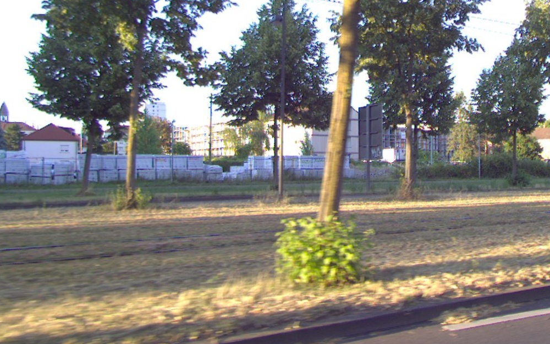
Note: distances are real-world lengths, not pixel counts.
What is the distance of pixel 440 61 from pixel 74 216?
89.0ft

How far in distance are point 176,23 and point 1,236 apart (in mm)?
9563

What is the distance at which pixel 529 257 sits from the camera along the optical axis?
6408 millimetres

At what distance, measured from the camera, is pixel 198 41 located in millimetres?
17117

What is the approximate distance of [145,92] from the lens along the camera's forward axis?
94.7 feet

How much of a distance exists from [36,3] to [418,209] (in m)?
11.2

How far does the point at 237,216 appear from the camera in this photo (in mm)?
12555

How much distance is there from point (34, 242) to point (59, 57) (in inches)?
752

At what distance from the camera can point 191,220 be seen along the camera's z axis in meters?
11.5

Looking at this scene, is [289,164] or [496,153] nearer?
[289,164]

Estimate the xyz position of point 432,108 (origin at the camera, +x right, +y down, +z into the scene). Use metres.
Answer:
(10.44, -4.07, 34.85)

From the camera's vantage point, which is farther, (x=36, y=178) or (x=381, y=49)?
(x=36, y=178)

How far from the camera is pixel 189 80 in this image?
17.1m

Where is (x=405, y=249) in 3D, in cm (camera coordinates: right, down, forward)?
(188, 106, 767)

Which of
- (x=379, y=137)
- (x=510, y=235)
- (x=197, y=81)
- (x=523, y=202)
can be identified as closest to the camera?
(x=510, y=235)

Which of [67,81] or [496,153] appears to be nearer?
[67,81]

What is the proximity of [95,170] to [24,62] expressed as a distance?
45.6ft

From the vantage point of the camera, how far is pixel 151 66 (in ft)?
85.2

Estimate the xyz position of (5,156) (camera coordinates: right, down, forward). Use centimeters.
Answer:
(-1707, -103, 3698)

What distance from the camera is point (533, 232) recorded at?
8641 mm

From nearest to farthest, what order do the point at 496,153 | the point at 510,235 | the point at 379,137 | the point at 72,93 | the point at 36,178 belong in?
the point at 510,235 → the point at 72,93 → the point at 379,137 → the point at 36,178 → the point at 496,153

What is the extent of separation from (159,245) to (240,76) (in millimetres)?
21316

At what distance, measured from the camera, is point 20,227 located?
10.8 meters
